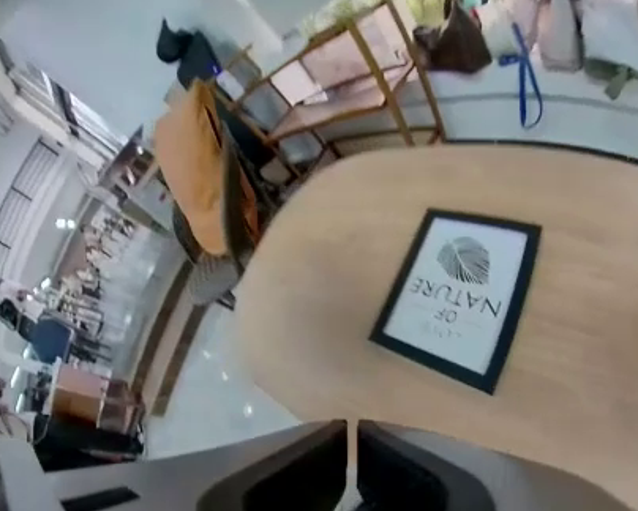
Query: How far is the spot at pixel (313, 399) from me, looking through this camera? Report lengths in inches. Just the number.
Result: 11.3
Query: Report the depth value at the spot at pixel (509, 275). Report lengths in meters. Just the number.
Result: 0.220
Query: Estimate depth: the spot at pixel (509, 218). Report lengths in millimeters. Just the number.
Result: 255
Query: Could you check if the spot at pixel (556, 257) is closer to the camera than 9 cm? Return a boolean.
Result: false
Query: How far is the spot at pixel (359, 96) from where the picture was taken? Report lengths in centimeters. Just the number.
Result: 78.6
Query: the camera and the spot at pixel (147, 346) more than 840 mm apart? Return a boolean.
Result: true
